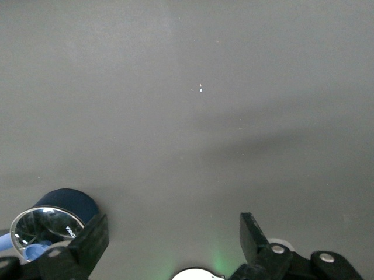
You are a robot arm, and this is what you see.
The Euclidean distance from the gripper fingertips to the dark blue pot near (x=57, y=213) is 0.43 metres.
